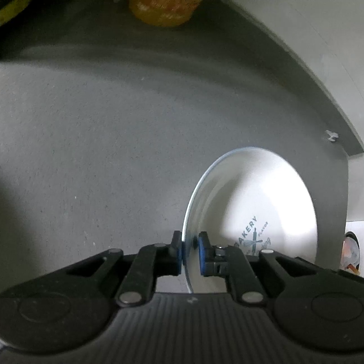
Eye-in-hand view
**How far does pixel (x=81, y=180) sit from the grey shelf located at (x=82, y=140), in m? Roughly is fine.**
approximately 0.03 m

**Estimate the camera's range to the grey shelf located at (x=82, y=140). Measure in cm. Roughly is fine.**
approximately 15 cm

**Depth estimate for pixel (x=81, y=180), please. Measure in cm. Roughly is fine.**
approximately 14 cm

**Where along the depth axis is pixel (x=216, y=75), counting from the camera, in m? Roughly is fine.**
approximately 0.21 m

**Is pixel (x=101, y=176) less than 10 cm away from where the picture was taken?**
nope

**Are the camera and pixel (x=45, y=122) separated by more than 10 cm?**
yep

